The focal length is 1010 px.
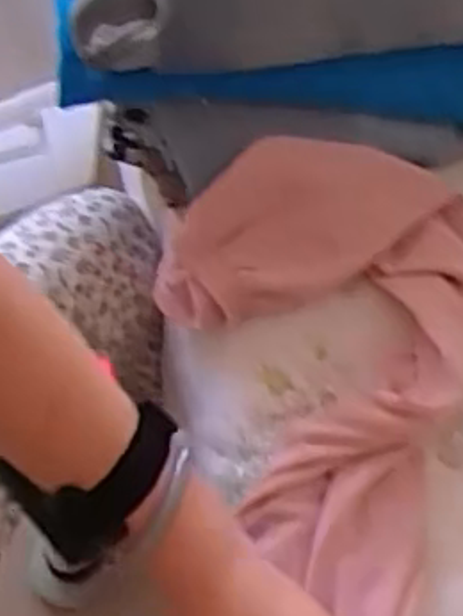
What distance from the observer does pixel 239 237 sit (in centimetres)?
64.0

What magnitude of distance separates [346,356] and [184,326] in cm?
10.5

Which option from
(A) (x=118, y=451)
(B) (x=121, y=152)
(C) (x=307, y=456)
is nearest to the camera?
(A) (x=118, y=451)

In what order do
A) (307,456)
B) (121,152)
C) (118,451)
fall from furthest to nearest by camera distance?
1. (121,152)
2. (307,456)
3. (118,451)

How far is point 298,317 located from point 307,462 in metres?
0.096

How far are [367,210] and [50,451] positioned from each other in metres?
0.292

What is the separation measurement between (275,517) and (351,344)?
12.2 cm

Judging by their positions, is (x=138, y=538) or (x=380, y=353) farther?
(x=380, y=353)

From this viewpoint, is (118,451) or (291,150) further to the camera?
(291,150)

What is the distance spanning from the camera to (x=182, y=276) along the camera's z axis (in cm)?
65.7

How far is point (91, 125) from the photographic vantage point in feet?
3.258

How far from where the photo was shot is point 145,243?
2.331 feet

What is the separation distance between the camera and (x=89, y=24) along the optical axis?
60.1cm

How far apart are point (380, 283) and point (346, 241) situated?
0.113ft

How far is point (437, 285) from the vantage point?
632 millimetres

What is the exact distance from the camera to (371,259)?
652 millimetres

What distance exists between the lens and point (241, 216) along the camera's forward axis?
638mm

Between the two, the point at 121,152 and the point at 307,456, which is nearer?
the point at 307,456

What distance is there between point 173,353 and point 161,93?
171mm

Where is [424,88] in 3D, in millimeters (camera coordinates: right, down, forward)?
(128, -146, 672)

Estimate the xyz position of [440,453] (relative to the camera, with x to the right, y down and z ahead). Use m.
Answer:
(0.125, 0.086, 0.623)

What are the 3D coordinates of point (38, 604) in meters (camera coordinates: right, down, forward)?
(-0.195, 0.298, 1.026)

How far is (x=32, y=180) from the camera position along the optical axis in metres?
1.042
